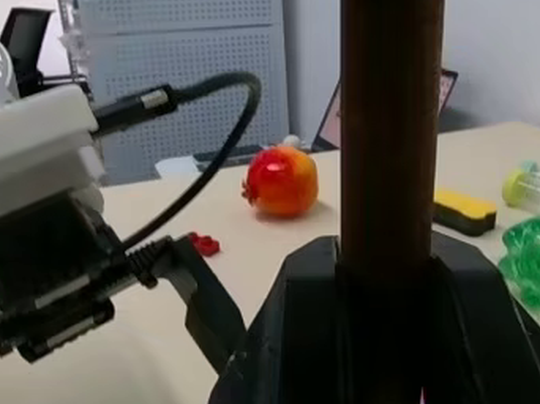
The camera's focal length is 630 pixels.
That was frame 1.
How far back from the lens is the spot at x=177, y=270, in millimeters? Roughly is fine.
Approximately 243 millimetres.
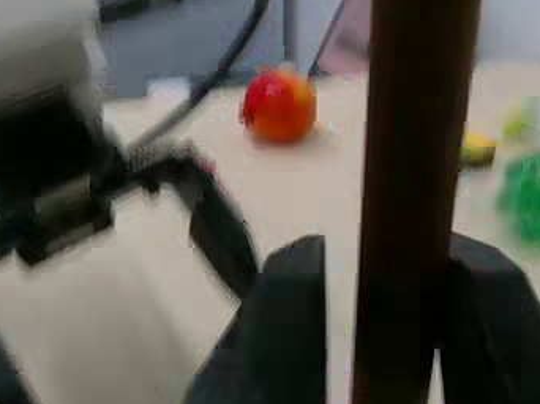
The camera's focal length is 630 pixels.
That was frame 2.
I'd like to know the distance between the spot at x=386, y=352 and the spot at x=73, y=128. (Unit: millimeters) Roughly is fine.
Approximately 148 millimetres.
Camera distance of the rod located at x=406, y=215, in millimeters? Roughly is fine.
Approximately 77 millimetres.
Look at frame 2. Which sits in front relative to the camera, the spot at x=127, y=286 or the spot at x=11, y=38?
The spot at x=11, y=38.
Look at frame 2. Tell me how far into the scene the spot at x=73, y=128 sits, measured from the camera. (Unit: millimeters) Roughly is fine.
Approximately 203 millimetres.
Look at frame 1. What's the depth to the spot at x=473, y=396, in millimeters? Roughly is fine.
Approximately 61 millimetres.
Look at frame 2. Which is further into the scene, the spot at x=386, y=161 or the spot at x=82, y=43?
The spot at x=82, y=43.
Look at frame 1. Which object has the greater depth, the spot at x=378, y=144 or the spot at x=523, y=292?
The spot at x=523, y=292.
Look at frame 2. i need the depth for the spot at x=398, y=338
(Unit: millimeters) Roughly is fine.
Approximately 84 millimetres.
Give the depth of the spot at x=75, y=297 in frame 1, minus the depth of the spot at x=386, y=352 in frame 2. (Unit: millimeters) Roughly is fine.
141 millimetres.
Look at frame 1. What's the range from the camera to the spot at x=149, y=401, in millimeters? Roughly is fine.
Approximately 348 millimetres.
